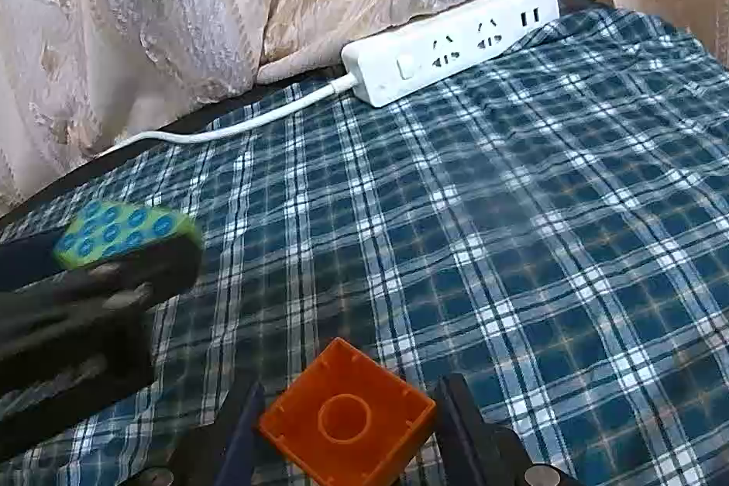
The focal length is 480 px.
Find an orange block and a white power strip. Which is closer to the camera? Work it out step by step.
Orange block: pixel (348, 422), depth ≈ 11.0 cm
White power strip: pixel (408, 58), depth ≈ 31.2 cm
Depths: 11.0 < 31.2
Closer to the camera: orange block
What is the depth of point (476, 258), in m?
0.195
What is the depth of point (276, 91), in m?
0.396
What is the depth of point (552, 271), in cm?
17.7
